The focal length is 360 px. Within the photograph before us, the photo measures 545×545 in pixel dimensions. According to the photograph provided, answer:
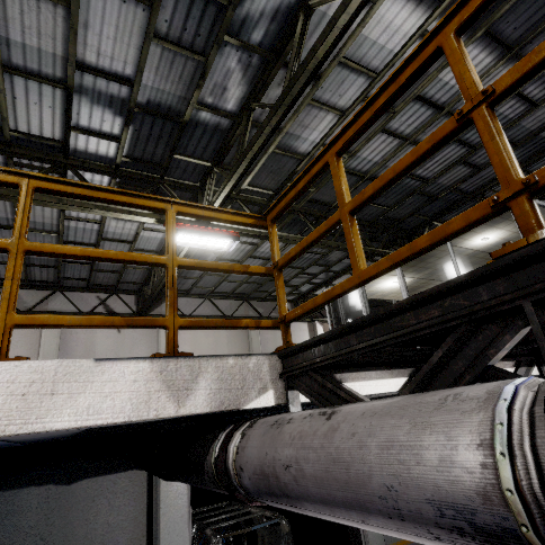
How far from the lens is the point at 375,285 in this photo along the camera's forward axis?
11203 mm

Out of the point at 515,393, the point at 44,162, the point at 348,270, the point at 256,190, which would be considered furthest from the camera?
the point at 348,270

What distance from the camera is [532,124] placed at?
8143 millimetres

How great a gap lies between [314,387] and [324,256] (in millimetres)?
11311

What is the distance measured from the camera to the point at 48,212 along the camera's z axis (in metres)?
9.22

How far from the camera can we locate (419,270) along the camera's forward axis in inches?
410

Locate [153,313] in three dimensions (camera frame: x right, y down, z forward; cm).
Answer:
(-483, 168, 1487)

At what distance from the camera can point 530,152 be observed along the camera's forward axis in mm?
9135

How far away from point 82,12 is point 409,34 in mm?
4926

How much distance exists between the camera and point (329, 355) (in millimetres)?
2414

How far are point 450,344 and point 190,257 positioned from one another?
11.4 metres

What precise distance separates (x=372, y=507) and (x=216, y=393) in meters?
1.52

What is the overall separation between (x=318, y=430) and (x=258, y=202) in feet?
27.4

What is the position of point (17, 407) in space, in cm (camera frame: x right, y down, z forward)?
(-141, 74, 204)

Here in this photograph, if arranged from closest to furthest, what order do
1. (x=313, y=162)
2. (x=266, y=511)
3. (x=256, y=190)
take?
(x=313, y=162), (x=266, y=511), (x=256, y=190)

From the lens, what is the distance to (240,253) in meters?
12.8

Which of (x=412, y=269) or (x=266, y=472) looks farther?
(x=412, y=269)

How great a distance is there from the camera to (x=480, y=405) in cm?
104

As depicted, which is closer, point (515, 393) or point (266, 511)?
point (515, 393)

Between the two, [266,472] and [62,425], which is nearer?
[266,472]

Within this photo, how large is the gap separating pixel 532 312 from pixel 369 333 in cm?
90

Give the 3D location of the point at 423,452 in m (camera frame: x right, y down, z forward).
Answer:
(0.47, 0.55, 1.10)

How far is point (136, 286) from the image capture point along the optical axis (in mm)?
14447
